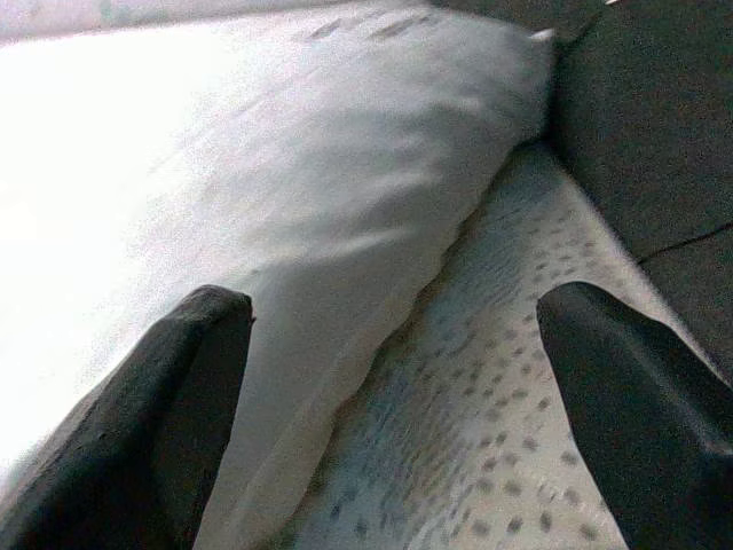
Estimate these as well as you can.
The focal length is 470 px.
Query: How far back from the lens is the spot at (669, 237) (centimetres)?
Result: about 31.8 cm
Query: i need the depth for the spot at (504, 463)
In centimetres, please.
Result: about 24.8 cm
Query: Work out which of the spot at (173, 260) and the spot at (17, 224) is closer to the camera.
Result: the spot at (173, 260)
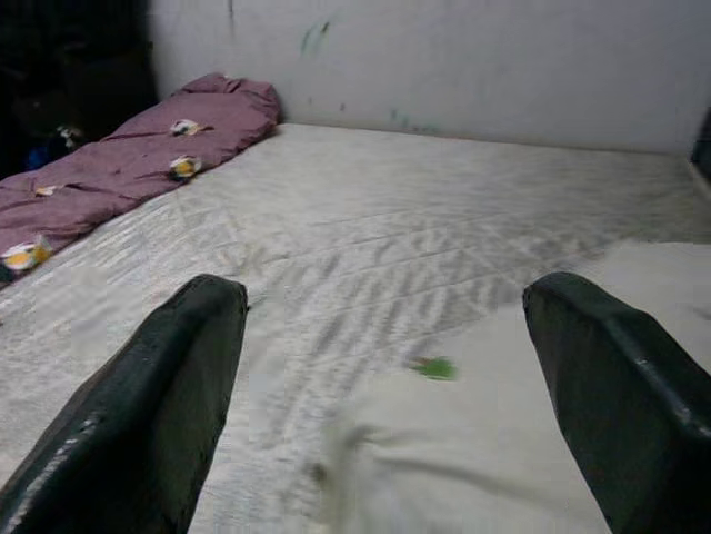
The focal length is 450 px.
Query: How far back from the lens is the spot at (230, 388) (centimetres)?
Result: about 9.6 cm
Query: i need the depth for the spot at (242, 201)
In centimetres, please.
Result: about 102.9 cm
Query: Work out which of the spot at (508, 245) and the spot at (462, 384) is closer to the camera.
Result: the spot at (462, 384)
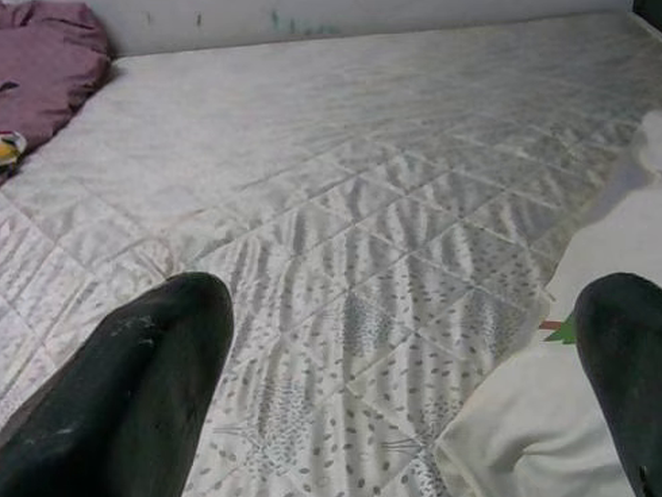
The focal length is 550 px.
Query: How far back from the lens is the spot at (314, 245) (centimetres)?
Result: about 67.9 cm
Query: i need the depth for the spot at (84, 255)
In centimetres, please.
Result: about 72.7 cm
Query: Work out which of the spot at (559, 442) and the spot at (412, 92) is closer to the camera.
Result: the spot at (559, 442)
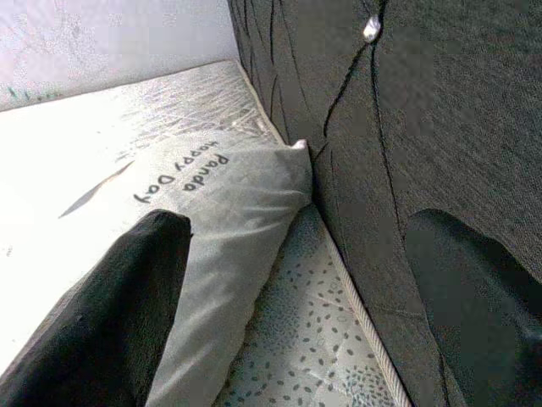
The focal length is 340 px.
Query: How far back from the lens is the spot at (425, 206) (centimetres)?
Result: about 22.9 cm
Query: i need the depth for the spot at (137, 389)
In centimetres, please.
Result: about 6.9 cm
Query: Work out which of the spot at (463, 270) and the spot at (423, 172) is closer to the camera.
Result: the spot at (463, 270)
